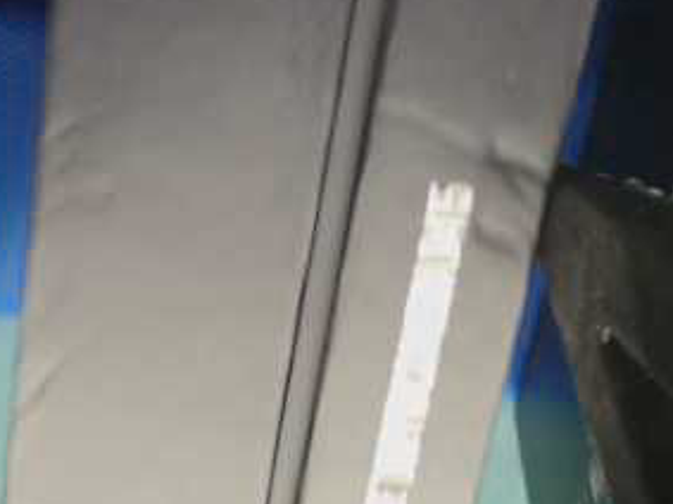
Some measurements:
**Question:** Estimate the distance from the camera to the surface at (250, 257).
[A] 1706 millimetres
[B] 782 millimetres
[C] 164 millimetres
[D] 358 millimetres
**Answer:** C

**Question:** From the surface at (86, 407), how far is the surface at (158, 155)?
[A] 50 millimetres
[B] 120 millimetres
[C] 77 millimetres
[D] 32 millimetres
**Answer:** D

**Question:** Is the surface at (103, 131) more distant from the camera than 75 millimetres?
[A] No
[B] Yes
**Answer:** B

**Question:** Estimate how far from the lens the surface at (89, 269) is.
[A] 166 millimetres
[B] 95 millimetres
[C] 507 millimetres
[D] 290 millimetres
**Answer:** A

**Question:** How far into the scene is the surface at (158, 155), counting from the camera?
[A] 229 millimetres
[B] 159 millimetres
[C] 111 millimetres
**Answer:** B

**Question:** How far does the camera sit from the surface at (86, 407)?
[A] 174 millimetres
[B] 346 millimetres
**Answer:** A

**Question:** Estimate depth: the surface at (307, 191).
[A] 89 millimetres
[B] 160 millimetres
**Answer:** B

